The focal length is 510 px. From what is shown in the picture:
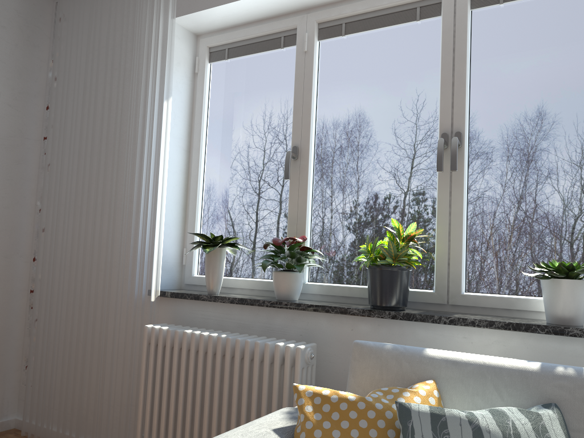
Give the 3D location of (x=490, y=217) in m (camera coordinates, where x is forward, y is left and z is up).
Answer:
(2.14, -0.84, 0.05)

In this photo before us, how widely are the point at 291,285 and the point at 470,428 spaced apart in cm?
118

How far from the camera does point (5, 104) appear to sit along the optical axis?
10.3ft

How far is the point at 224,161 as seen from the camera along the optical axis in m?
2.88

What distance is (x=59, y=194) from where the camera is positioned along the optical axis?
306 cm

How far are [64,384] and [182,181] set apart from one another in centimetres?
135

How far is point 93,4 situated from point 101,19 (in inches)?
6.2

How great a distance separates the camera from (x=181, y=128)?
2913 millimetres

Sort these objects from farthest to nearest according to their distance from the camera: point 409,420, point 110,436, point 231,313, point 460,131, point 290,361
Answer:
point 110,436
point 231,313
point 460,131
point 290,361
point 409,420

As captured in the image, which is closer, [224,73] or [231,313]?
[231,313]

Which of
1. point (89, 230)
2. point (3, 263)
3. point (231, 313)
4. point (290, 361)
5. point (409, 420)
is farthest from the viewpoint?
point (3, 263)

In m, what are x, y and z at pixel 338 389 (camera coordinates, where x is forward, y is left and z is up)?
(2.14, -0.20, -0.68)

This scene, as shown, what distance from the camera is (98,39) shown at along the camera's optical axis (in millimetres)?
2994

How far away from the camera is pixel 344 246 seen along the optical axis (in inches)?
96.9

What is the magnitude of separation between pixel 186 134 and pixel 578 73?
199cm

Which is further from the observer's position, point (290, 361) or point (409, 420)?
point (290, 361)

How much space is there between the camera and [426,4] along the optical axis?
7.70 ft

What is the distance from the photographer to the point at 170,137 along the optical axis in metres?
2.84

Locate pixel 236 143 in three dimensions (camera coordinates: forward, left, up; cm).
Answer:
(285, 31, 48)

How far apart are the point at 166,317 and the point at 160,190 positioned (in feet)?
2.19

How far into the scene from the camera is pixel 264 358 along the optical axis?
2.07 meters

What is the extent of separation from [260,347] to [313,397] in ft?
2.09

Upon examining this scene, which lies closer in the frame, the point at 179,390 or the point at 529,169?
the point at 529,169
